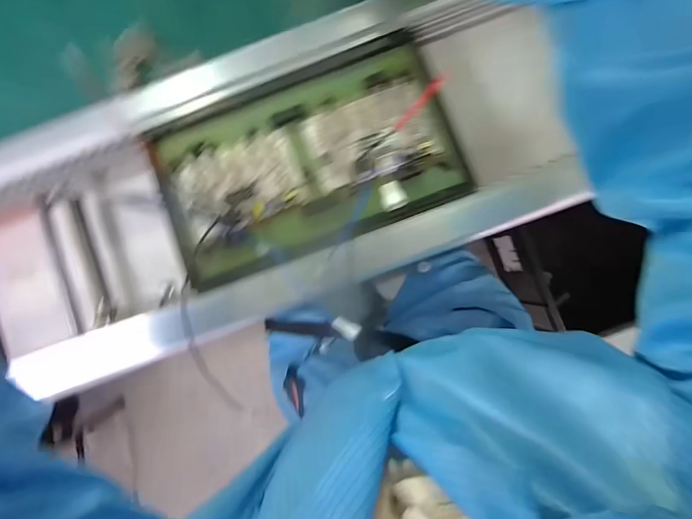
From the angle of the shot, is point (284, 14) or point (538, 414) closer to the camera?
point (538, 414)

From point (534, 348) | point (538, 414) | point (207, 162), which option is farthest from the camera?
point (207, 162)

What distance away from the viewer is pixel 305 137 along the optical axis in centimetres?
40.7

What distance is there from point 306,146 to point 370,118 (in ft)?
0.26

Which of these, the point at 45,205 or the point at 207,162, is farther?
the point at 45,205

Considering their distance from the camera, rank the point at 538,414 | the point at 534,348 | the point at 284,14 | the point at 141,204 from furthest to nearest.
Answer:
the point at 141,204 → the point at 284,14 → the point at 534,348 → the point at 538,414

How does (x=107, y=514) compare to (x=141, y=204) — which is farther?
(x=141, y=204)

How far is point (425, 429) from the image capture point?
22.8 centimetres

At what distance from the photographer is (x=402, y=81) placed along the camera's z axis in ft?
1.28

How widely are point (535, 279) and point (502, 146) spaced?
1.680 ft

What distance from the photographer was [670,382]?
0.18m

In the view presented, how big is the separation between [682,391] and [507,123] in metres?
0.37

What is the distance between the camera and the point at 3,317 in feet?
1.70

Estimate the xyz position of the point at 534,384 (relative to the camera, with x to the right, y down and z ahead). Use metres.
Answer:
(0.120, 0.079, 0.225)

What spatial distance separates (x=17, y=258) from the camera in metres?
0.52

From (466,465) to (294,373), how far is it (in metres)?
0.40

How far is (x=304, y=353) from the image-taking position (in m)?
0.58

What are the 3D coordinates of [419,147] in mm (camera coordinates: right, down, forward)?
(82, -124, 394)

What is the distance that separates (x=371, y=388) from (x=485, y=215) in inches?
12.70

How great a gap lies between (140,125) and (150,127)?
1.3 cm

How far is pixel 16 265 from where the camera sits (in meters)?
0.52

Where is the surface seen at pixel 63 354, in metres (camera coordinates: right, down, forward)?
(-0.346, 0.116, 0.434)

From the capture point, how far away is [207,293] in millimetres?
403
